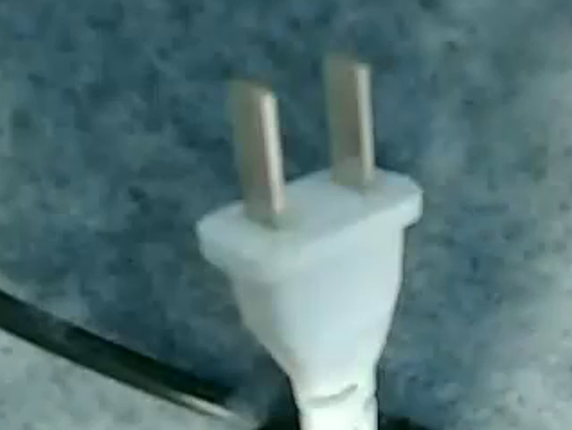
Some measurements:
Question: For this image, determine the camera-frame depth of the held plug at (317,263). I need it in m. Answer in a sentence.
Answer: The range from the camera to the held plug at (317,263) is 0.086 m.

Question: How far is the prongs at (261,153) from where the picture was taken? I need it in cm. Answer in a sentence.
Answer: Along the camera's viewing axis, the prongs at (261,153) is 9.4 cm out.

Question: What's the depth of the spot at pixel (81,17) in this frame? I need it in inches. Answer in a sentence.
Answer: The camera sees the spot at pixel (81,17) at a depth of 3.8 in.

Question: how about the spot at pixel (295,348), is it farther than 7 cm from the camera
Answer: yes

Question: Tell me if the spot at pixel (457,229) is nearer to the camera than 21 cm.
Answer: yes

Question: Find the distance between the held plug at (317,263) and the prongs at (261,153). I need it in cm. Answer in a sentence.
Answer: Going straight from the held plug at (317,263) to the prongs at (261,153) covers 1.5 cm.

